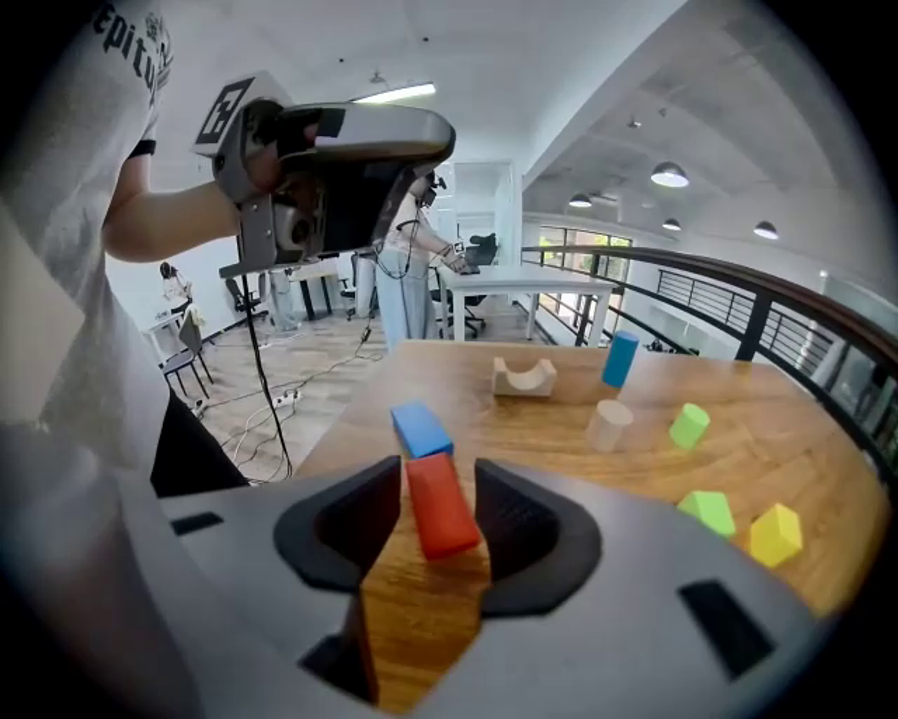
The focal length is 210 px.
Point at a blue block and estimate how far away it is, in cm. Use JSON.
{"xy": [423, 427], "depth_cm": 16.0}
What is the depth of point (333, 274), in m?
3.201
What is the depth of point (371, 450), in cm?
15.8
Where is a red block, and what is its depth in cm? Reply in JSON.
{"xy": [442, 506], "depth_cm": 9.7}
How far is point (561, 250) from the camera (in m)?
1.884
